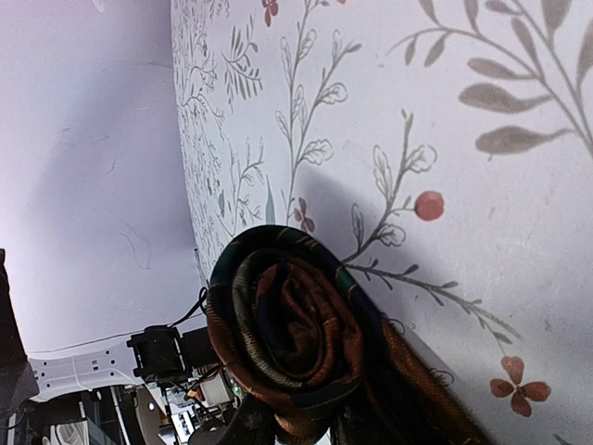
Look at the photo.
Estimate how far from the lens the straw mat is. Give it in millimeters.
No straw mat in view, so I can't say.
Checking: how far is point (x=291, y=13) from point (x=92, y=370), in millimeters?
501mm
Is there a small roll in view?
yep
Tell me which of point (x=27, y=275) and point (x=271, y=112) sits nearer to the lens.
point (x=271, y=112)
